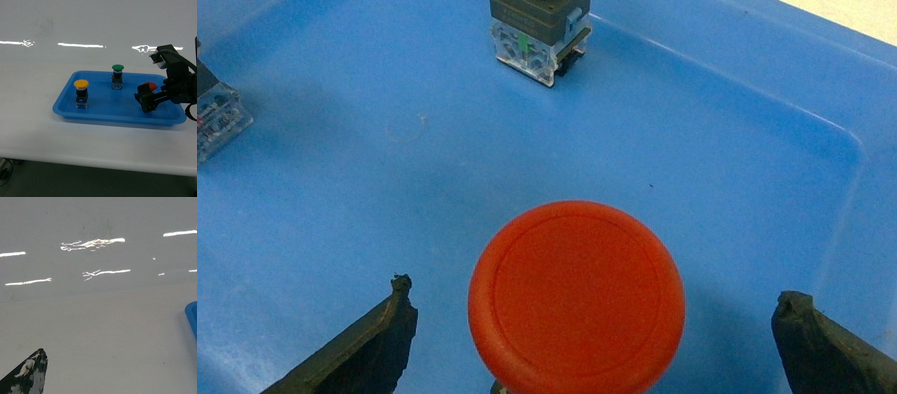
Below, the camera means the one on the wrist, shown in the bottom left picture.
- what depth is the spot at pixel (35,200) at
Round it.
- 67 cm
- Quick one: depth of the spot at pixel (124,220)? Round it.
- 63 cm
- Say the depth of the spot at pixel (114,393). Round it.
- 35 cm
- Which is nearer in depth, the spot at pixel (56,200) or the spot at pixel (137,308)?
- The spot at pixel (137,308)
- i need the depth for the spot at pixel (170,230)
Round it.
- 61 cm
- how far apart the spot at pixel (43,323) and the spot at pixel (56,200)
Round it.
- 35 cm
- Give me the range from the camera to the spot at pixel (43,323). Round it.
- 57 cm
